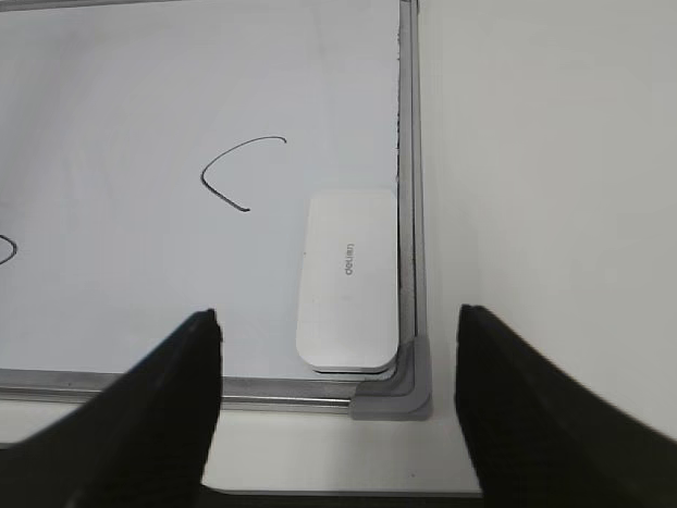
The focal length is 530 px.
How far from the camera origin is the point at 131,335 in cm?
36.1

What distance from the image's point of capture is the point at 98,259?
0.396 metres

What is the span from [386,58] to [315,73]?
6.8 cm

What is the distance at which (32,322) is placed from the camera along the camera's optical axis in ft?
1.225

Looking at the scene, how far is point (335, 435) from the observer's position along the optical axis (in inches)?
12.66

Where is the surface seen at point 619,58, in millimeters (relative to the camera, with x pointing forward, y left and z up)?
(474, -252, 175)

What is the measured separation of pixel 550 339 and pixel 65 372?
1.018ft

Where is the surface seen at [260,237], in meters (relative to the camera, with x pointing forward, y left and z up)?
(0.391, 0.057, 0.012)

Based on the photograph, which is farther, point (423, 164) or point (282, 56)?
point (282, 56)

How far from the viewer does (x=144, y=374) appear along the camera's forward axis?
0.293 feet

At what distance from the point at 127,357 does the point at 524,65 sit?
40.6 cm

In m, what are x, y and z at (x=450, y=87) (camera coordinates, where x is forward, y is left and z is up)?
(0.471, -0.099, 0.149)

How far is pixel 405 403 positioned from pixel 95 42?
476mm

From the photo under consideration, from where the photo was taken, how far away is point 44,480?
0.062 m

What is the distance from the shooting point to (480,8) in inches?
20.95

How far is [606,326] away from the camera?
1.117 feet

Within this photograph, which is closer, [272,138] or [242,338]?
[242,338]

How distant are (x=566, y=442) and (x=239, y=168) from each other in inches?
15.14

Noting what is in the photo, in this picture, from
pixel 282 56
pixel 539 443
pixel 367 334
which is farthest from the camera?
pixel 282 56

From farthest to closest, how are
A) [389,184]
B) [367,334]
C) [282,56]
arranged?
[282,56]
[389,184]
[367,334]

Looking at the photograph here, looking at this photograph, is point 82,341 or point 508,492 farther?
point 82,341

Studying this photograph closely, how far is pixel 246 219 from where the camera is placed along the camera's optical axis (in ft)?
1.315

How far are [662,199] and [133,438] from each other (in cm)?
41.5
